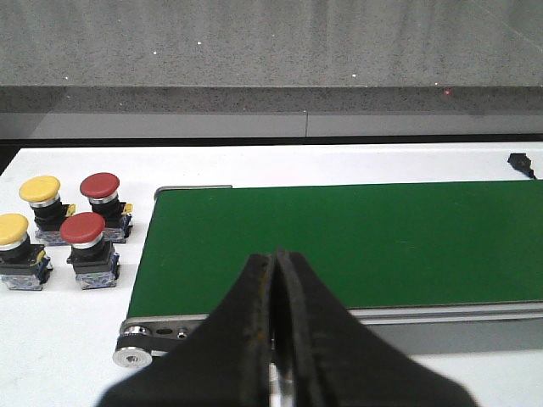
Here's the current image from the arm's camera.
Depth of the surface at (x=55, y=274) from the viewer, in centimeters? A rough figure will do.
Its depth is about 43 cm.
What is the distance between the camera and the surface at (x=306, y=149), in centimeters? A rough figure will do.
Looks like 61 cm.
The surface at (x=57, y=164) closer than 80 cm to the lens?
Yes
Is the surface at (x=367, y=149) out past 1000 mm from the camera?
No
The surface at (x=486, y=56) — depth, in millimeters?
The depth is 631 mm.
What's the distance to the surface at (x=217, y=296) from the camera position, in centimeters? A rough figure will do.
The depth is 33 cm.
